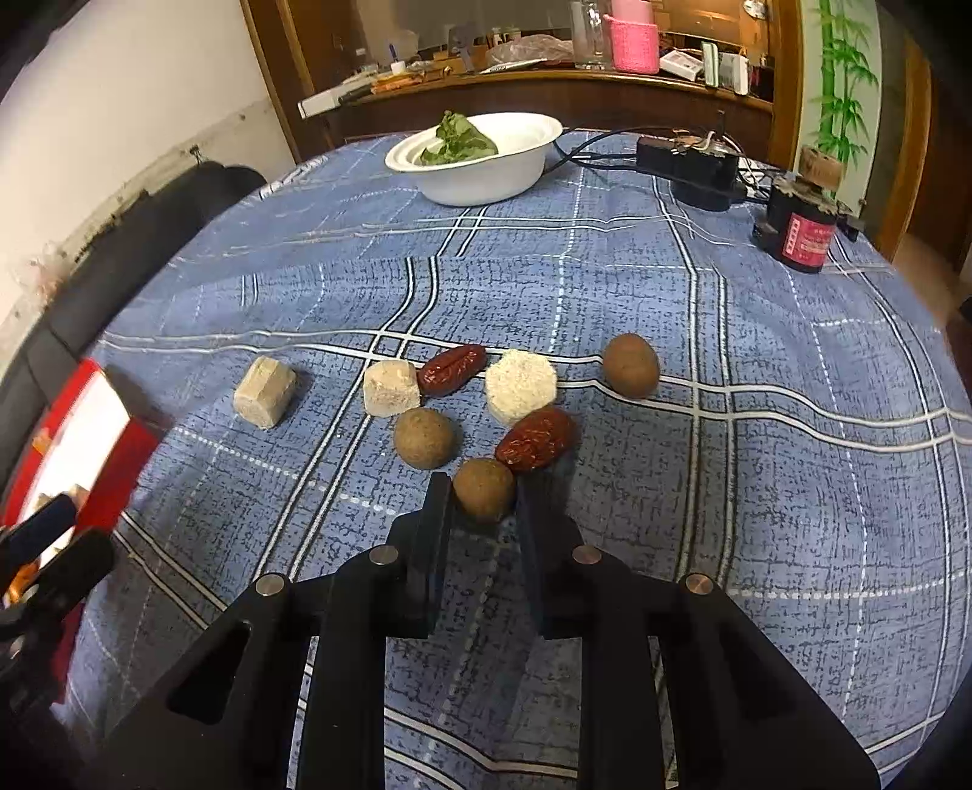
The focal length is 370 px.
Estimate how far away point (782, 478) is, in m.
0.107
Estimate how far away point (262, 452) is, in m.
0.158
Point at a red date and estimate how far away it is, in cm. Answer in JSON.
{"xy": [450, 369], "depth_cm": 15.8}
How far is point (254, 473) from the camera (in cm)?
15.1
